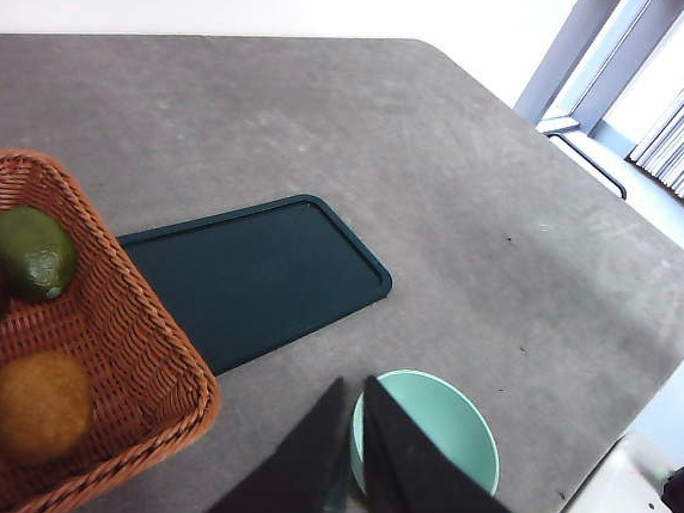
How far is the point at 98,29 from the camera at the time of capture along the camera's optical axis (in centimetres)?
74.1

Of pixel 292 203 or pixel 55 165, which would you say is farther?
pixel 292 203

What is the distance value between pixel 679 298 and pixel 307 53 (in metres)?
0.707

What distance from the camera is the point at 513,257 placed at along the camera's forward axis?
719 mm

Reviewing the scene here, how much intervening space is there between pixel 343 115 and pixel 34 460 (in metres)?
0.631

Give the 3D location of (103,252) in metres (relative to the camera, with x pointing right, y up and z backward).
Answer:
(-0.180, 0.003, -0.418)

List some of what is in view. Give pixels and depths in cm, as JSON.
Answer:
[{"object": "small orange-brown fruit", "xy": [38, 403], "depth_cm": 32.6}]

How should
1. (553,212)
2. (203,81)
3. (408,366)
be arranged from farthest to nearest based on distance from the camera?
(553,212) > (203,81) > (408,366)

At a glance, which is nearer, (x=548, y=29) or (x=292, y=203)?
(x=292, y=203)

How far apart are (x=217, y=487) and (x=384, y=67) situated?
0.820m

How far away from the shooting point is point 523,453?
0.496 metres

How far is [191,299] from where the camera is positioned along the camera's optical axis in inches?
19.11

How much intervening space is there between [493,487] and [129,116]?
1.792 feet

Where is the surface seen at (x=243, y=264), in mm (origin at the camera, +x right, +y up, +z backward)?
(-97, -8, -536)

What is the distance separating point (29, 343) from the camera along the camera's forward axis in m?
0.403

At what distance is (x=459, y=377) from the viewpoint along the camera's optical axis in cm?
53.6

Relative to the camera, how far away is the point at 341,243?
0.610m

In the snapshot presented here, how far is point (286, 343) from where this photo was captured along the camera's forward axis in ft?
1.607
